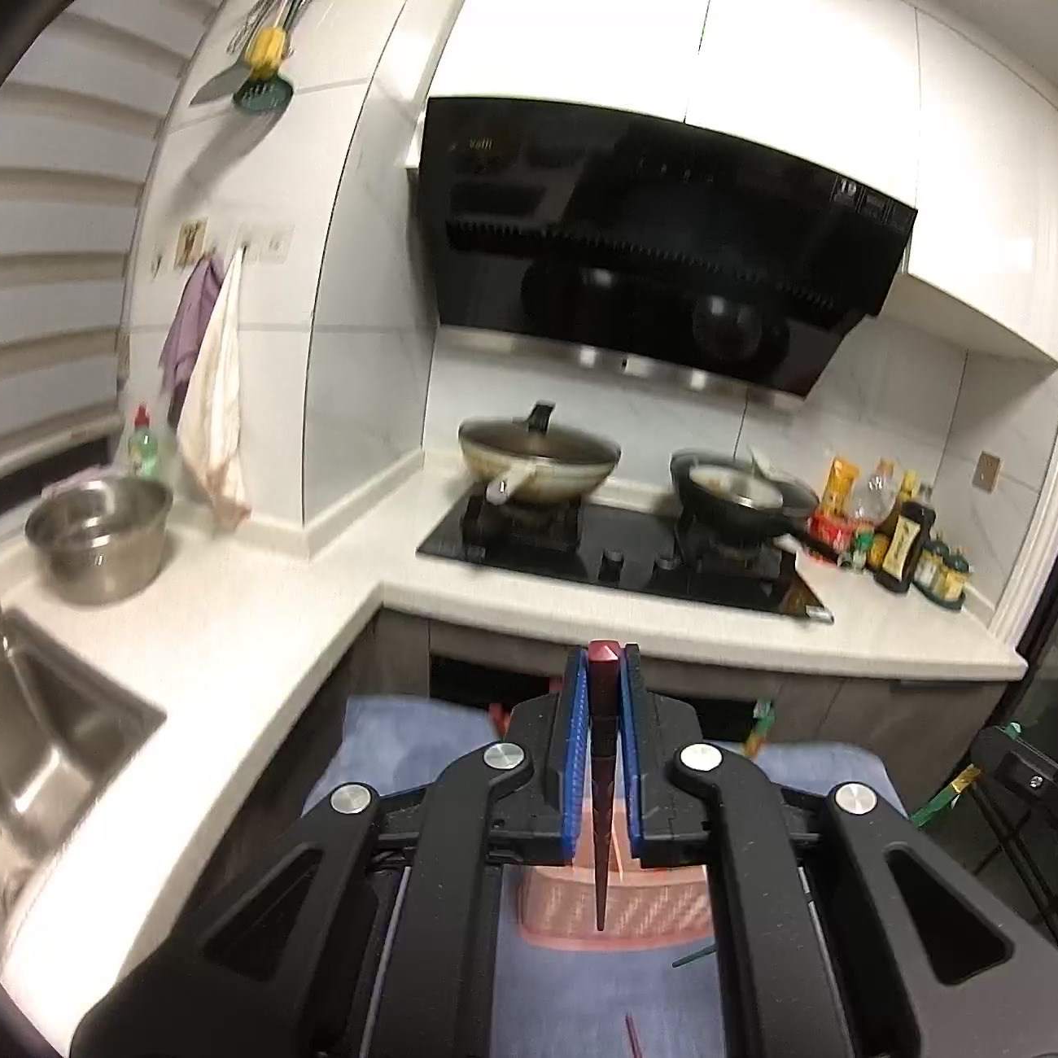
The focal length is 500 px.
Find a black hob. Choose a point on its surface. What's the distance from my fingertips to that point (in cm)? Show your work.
Where the fingertips would meet: at (602, 659), depth ≈ 13.1 cm
Black hob: at (567, 545), depth ≈ 94.7 cm
Ahead = object depth - fingertip depth = 94.7 - 13.1 = 81.6 cm
Right of the fingertips ≈ -6.7 cm
Down from the fingertips ≈ -0.2 cm
Distance = √(ahead² + right² + down²) = √(81.6² + (-6.7)² + (-0.2)²) = 81.9 cm
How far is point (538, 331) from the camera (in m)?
1.055
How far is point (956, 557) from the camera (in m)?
1.028
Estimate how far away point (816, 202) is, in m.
0.673
